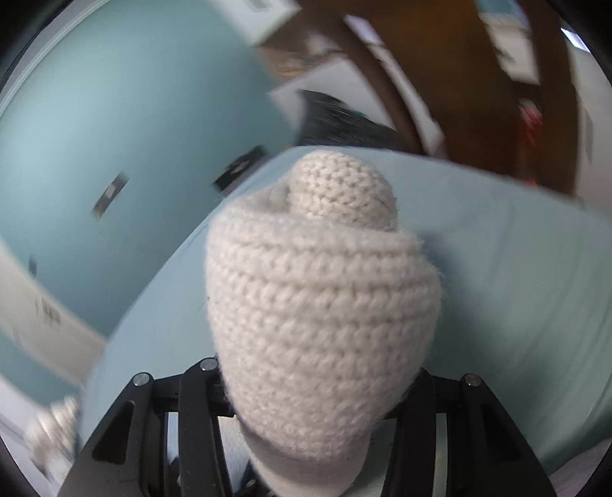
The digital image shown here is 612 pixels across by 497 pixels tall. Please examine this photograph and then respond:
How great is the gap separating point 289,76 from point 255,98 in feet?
1.246

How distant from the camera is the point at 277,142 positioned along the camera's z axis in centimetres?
168.1

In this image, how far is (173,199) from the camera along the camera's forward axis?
1.454 metres

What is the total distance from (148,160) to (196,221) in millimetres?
600

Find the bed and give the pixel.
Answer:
[497,248]

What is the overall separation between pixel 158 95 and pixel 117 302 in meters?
1.634

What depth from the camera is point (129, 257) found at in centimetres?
141.1

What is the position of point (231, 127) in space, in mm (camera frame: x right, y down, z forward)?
(-548, -995, 1473)

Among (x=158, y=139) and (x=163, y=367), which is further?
(x=158, y=139)

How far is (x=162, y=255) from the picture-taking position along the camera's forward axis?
1.543 m

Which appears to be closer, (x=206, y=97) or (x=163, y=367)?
(x=163, y=367)

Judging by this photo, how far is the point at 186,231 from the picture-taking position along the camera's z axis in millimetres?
1578

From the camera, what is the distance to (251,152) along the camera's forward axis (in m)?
1.609

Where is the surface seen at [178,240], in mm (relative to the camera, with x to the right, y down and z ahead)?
(-956, -160, 1566)

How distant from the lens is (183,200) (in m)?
1.492

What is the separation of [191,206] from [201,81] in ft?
3.207

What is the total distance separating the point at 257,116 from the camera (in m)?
1.530
